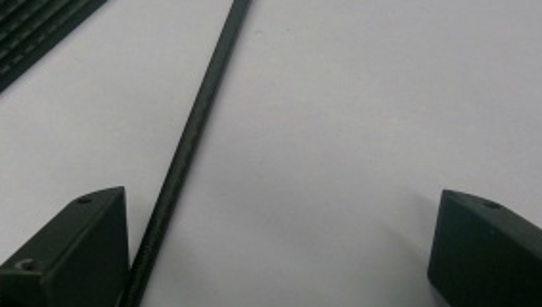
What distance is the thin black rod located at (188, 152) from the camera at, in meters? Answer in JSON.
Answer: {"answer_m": 0.119}
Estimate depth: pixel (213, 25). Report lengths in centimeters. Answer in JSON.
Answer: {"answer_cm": 14.1}
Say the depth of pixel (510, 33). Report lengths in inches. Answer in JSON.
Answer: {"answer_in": 5.8}
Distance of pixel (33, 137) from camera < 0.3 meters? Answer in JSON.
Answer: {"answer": true}
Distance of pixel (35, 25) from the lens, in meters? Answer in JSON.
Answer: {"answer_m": 0.132}
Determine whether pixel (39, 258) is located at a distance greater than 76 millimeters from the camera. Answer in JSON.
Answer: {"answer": false}
